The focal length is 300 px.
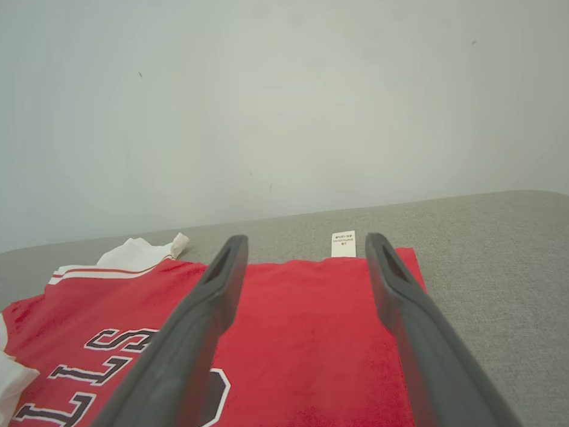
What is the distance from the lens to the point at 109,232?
72.0cm

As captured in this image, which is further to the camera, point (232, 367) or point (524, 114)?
point (524, 114)

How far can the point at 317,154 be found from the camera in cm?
57.4

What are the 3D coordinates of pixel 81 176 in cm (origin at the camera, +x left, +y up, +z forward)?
(42.8, 7.8, 67.8)

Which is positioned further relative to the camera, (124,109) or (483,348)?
(124,109)

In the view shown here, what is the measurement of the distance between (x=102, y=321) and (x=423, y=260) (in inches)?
12.36

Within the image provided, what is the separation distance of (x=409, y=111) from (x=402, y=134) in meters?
0.04

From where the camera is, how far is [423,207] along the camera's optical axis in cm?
38.9

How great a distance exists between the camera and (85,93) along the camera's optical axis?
2.005 ft

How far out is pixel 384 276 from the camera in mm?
83

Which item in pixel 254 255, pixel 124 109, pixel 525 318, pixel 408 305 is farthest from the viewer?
pixel 124 109

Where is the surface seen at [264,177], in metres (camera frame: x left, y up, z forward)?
(0.039, 0.071, 0.610)

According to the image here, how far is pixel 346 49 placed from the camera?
504 millimetres

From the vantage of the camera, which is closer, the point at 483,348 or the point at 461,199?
the point at 483,348

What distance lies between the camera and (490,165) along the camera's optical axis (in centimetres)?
52.0

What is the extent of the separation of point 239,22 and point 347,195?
0.35 m

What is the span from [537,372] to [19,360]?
405 mm

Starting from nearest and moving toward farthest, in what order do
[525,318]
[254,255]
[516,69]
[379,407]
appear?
[379,407] → [525,318] → [254,255] → [516,69]

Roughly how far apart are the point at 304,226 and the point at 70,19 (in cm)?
55.9

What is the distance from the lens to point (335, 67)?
1.694 feet

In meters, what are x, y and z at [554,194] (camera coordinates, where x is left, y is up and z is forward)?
(-0.383, 0.028, 0.382)

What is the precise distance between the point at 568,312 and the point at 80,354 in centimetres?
39.4

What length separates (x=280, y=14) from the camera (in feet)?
1.65
